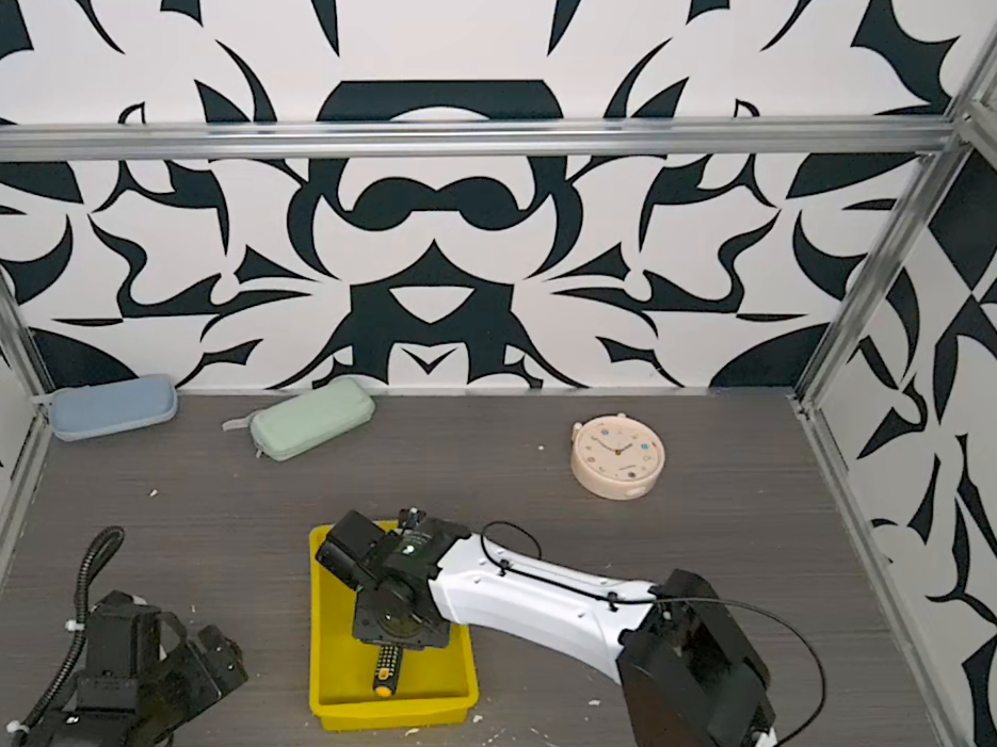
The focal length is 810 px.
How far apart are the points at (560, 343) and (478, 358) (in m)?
0.12
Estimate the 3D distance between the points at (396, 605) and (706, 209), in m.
0.71
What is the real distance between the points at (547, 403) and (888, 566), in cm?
52.1
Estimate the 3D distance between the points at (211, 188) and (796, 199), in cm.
74.5
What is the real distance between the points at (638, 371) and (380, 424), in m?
0.41
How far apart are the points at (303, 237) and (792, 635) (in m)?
0.79
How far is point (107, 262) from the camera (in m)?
1.10
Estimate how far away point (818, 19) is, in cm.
86.5
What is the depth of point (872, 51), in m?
0.90
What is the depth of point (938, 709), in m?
0.97
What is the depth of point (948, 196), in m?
0.99
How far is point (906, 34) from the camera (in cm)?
88.1
